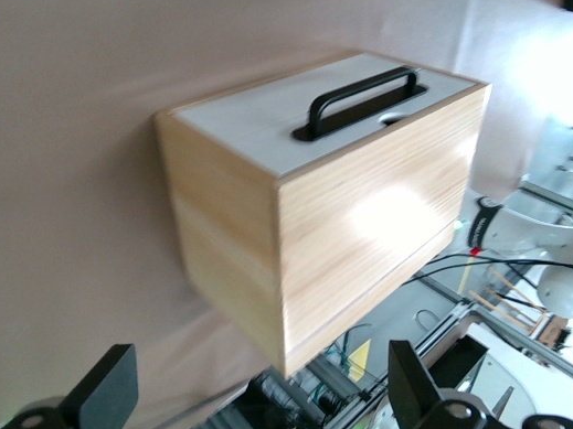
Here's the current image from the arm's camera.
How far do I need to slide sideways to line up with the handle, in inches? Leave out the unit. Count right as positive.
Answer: 1.7
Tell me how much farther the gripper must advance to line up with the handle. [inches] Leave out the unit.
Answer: 9.8
